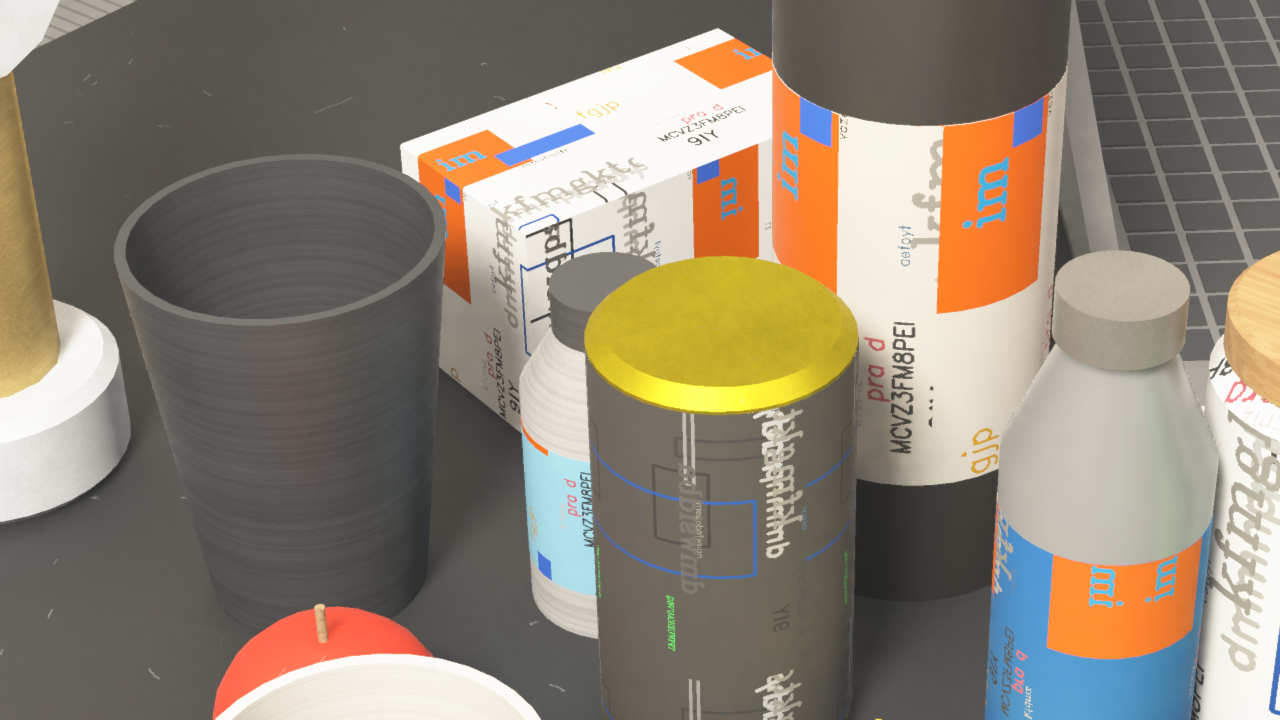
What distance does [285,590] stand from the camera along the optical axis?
735mm

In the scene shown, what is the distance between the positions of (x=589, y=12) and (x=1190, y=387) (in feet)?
1.594

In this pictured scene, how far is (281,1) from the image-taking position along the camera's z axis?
1.080m

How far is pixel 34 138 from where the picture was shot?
3.253 ft

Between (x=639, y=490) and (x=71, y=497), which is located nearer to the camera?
(x=639, y=490)

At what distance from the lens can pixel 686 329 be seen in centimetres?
65.0

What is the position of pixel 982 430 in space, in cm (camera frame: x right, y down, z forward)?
(9.2, 1.9, 72.7)

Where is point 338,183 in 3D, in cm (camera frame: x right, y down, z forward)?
(-8.3, -4.8, 74.6)

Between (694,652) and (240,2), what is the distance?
0.494 m

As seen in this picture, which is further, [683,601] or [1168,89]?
[1168,89]

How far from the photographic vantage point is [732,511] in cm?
64.4

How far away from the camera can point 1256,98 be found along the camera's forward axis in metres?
0.963

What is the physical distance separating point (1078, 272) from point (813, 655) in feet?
0.412

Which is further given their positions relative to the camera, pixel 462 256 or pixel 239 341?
pixel 462 256

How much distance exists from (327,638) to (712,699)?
0.317 feet

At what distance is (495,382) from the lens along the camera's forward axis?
829 millimetres

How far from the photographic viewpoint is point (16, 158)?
763mm
